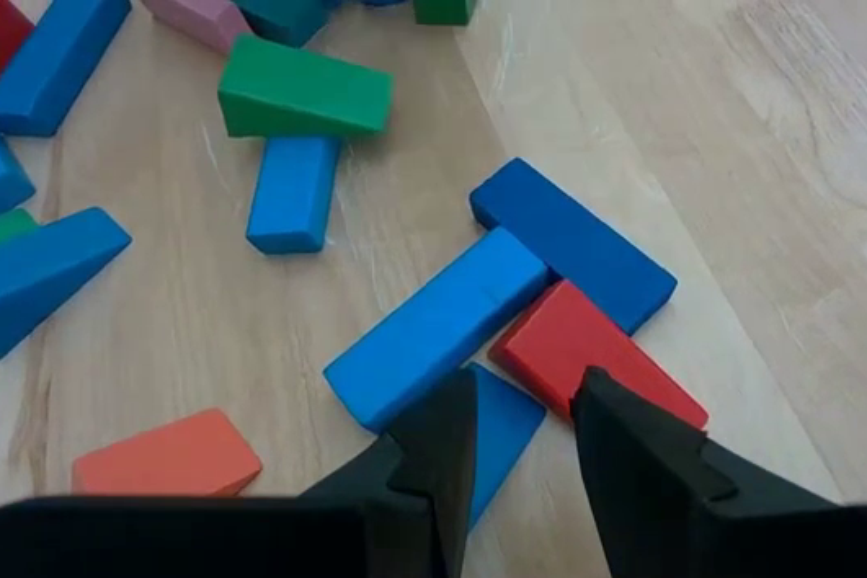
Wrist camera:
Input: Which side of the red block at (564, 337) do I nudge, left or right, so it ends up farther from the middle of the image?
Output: left
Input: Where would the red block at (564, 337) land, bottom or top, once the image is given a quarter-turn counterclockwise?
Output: top
